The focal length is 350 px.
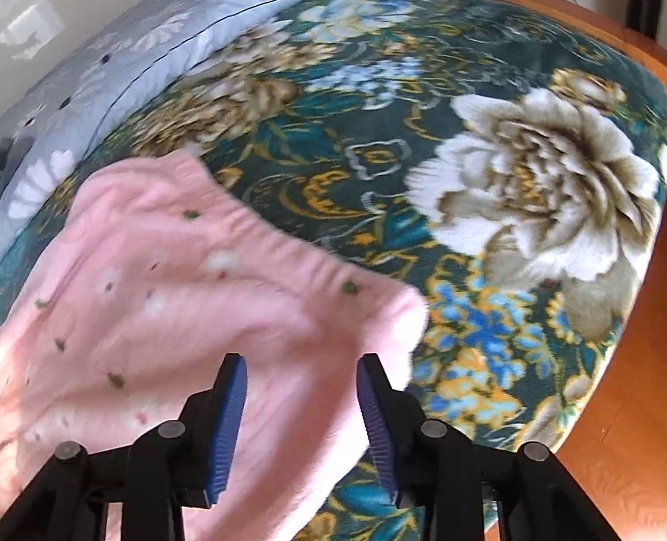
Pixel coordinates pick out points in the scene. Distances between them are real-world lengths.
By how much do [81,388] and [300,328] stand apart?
0.658 ft

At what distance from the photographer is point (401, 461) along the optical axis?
0.234ft

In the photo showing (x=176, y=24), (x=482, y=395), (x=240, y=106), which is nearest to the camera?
(x=482, y=395)

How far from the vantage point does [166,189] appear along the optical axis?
274mm

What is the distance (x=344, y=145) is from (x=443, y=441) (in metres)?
0.289

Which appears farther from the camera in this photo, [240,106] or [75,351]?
[240,106]

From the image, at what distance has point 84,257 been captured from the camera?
283 millimetres

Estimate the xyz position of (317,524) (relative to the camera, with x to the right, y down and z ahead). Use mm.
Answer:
(-6, 156, 176)

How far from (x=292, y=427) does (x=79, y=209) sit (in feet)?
0.975

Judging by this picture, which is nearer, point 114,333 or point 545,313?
point 545,313

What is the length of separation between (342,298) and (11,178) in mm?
611

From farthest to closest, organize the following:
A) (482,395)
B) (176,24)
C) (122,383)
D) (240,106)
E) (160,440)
(176,24), (240,106), (122,383), (482,395), (160,440)

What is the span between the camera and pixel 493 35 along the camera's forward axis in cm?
36.3

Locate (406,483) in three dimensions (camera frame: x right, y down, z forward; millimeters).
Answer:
(17, 46, 66)

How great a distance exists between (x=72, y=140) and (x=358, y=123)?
1.402 ft

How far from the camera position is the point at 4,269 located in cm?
37.3

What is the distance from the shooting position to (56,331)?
26.2 centimetres

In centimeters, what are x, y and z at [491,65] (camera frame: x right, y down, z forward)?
(19.0, -23.5, 32.9)

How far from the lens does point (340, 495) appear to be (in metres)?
0.183

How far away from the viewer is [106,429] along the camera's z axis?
20.4cm

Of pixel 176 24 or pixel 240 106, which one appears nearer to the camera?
pixel 240 106

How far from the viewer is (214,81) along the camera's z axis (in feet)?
1.450

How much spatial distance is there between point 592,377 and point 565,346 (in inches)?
1.30
